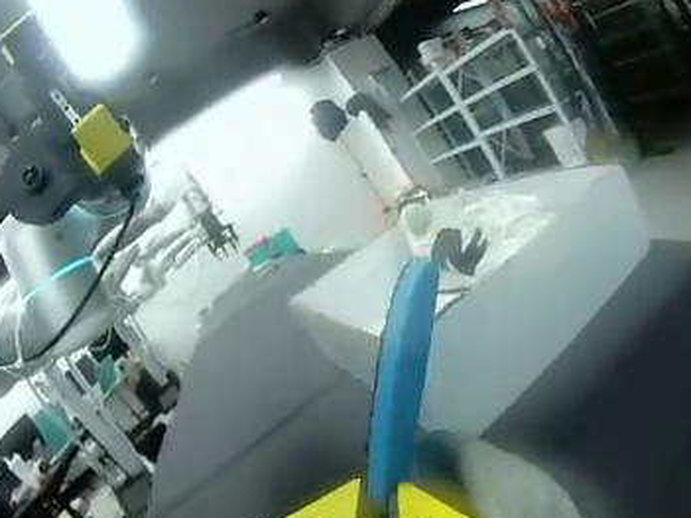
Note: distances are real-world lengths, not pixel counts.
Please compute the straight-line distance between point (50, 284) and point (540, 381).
The distance separating point (50, 284) and point (540, 381) is roughly 0.47 m.
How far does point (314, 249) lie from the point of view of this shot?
Point (314, 249) has a depth from the camera of 4.72 m.
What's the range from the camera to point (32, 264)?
Point (32, 264) is at a depth of 0.35 m.
